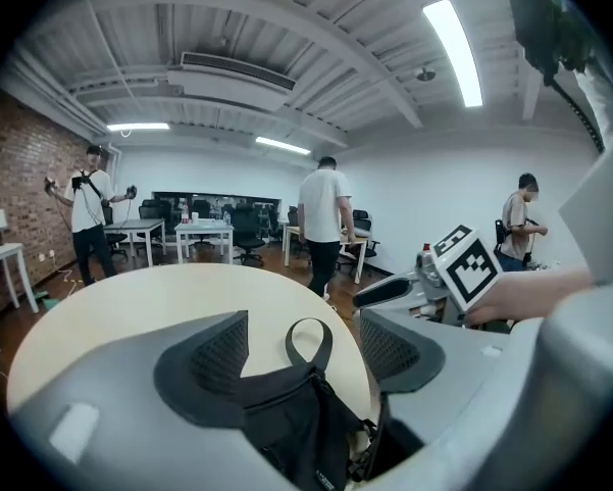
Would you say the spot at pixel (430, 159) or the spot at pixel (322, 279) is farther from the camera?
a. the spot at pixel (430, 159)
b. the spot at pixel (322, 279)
a. the spot at pixel (430, 159)
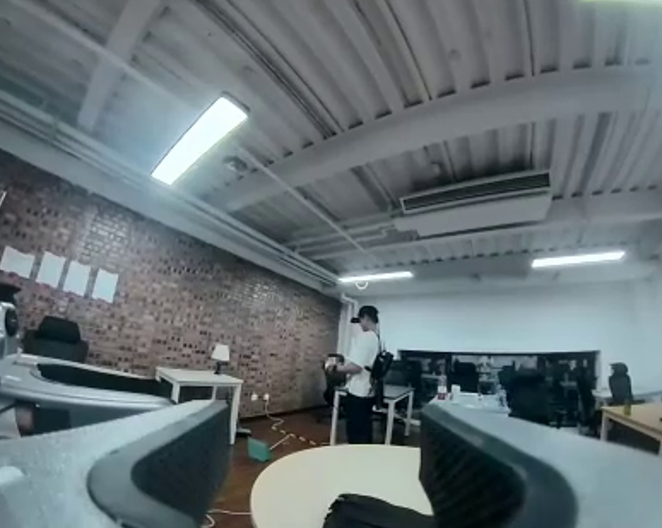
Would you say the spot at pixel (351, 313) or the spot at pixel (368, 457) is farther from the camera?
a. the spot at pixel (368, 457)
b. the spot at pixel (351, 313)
b. the spot at pixel (351, 313)
